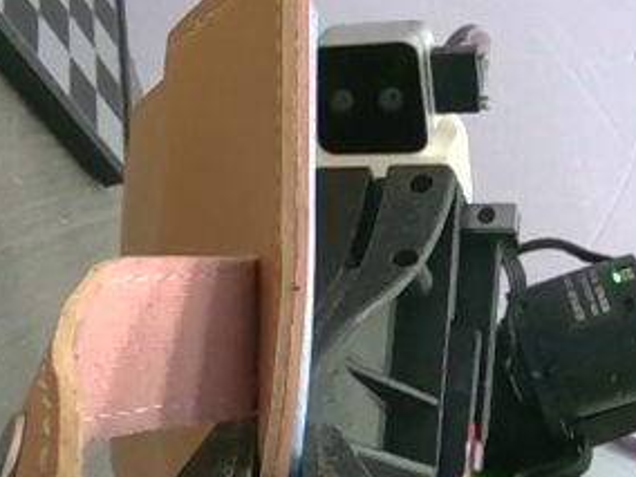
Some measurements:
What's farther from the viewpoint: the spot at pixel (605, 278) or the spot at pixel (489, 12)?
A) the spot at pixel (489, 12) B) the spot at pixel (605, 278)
A
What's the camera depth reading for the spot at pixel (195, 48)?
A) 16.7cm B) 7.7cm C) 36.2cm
A
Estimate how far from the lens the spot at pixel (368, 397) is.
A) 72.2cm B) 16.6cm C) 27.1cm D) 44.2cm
C
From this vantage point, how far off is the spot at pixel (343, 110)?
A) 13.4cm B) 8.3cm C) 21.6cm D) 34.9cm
D
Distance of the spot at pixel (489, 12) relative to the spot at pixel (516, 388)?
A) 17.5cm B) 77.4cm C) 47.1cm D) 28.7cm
C
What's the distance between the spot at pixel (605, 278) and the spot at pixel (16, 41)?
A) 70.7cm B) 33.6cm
B
